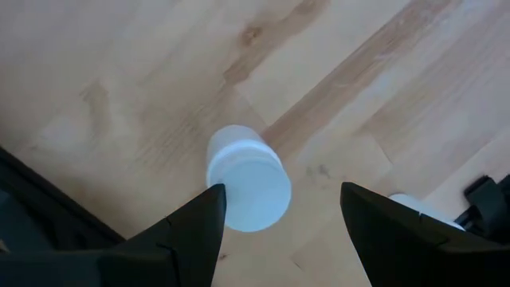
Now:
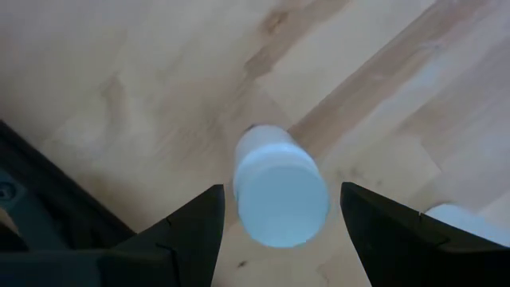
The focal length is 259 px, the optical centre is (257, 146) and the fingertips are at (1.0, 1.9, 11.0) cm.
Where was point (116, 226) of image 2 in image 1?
[102, 229]
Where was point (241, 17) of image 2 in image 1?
[220, 30]
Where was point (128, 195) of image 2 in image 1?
[111, 198]
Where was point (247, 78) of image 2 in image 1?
[226, 85]
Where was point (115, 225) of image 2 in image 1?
[99, 228]
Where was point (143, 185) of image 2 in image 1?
[127, 187]
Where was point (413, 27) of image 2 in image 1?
[371, 42]
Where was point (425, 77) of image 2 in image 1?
[380, 85]
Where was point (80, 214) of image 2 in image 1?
[63, 218]
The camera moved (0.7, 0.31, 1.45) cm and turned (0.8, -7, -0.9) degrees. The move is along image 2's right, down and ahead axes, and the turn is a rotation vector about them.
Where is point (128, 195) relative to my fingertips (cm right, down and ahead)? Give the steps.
Match in image 1: (111, 198)
Lens distortion: small
Corrected for the turn = (111, 198) rotated by (-0.8, 7, 0.9) degrees = (149, 197)
Shift in x = 149 - 128 = 21 px
Pixels from centre = 149 - 257 = -108 px
Depth = (focal length · move right - pixels from centre · move ahead) / shift = (259 · 0.7 - (-108) · 1.45) / 21 = (181.3 - (-156.6)) / 21 = 337.9 / 21 = 16.1 cm
Right of the camera = (x - centre x) · depth / focal length = (128 - 257) · 16.1 / 259 = -8.0 cm
Down from the camera = (y - centre y) · depth / focal length = (195 - 146) · 16.1 / 259 = 3.0 cm
Offset = (right, down, depth) - fingertips = (-8.0, 3.0, 16.1) - (1.0, 1.9, 11.0) = (-9.0, 1.1, 5.1) cm
Would the fingertips close on that exact spot? no
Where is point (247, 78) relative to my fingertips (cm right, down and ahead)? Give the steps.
Match in image 1: (226, 85)
Lens distortion: small
Corrected for the turn = (226, 85) rotated by (-0.8, 7, 0.9) degrees = (259, 89)
Shift in x = 259 - 247 = 12 px
Pixels from centre = 259 - 257 = 2 px
Depth = (focal length · move right - pixels from centre · move ahead) / shift = (259 · 0.7 - 2 · 1.45) / 12 = (181.3 - 2.9) / 12 = 178.4 / 12 = 14.9 cm
Right of the camera = (x - centre x) · depth / focal length = (247 - 257) · 14.9 / 259 = -0.6 cm
Down from the camera = (y - centre y) · depth / focal length = (78 - 146) · 14.9 / 259 = -3.9 cm
Offset = (right, down, depth) - fingertips = (-0.6, -3.9, 14.9) - (1.0, 1.9, 11.0) = (-1.6, -5.8, 3.9) cm
Would the fingertips close on that exact spot? no
